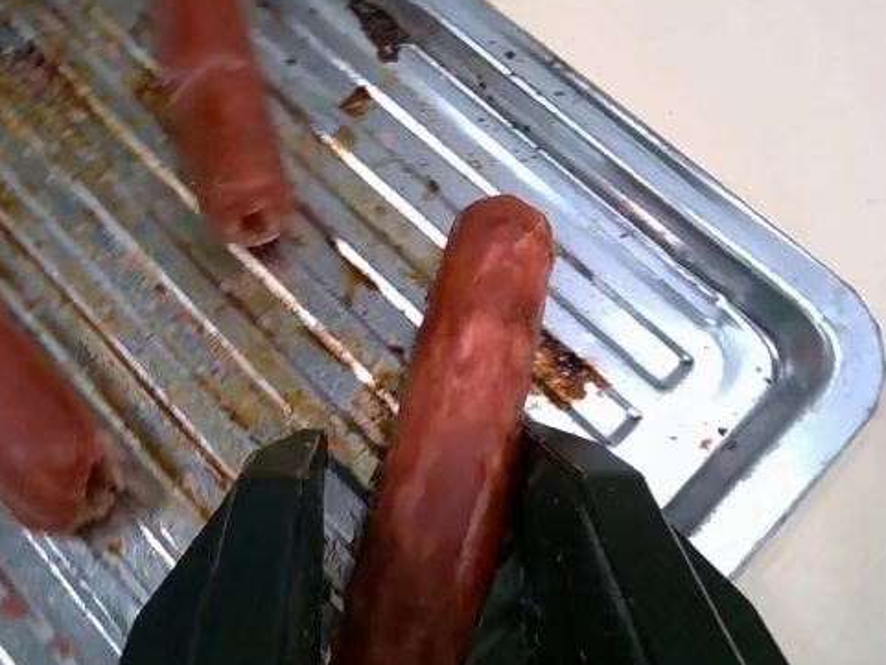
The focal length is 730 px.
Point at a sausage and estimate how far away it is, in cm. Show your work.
Pixel: (444, 444)
Endpoints: (372, 504), (501, 536)
Span in the image = sqrt((501 - 372)^2 + (536 - 504)^2) = 133 px
Physical span ≈ 1.6 cm
Distance = focal length * physical span / span in the image = 730 * 1.6 / 133 = 8.8 cm
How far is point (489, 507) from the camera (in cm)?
8.8
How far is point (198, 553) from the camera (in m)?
0.070
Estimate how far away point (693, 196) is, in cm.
11.7
